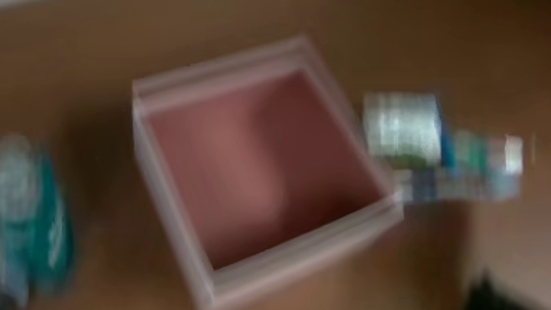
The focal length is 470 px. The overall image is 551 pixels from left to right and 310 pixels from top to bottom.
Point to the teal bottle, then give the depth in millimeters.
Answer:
(38, 221), 331 millimeters

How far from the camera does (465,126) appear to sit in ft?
2.05

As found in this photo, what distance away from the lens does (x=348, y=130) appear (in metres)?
0.47

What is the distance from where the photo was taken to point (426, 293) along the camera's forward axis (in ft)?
1.65

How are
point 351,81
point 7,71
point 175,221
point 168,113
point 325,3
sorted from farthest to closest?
point 325,3
point 351,81
point 7,71
point 168,113
point 175,221

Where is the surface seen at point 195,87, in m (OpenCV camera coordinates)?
(-0.079, -0.067, 0.455)

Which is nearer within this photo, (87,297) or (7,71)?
(87,297)

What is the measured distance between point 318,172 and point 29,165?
0.32 meters

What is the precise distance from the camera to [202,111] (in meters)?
0.50

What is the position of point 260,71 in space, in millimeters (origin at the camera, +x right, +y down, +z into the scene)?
(-17, -88, 489)

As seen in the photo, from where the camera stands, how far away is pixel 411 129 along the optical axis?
55.9 centimetres

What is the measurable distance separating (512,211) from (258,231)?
0.31 meters

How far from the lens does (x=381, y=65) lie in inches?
25.50

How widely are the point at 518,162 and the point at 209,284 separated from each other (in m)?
0.45

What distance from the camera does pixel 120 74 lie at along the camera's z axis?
546 millimetres

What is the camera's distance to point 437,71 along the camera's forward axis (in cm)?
66.4

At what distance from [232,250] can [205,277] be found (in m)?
0.11

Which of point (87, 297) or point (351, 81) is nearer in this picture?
point (87, 297)

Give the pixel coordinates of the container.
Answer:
[296, 264]
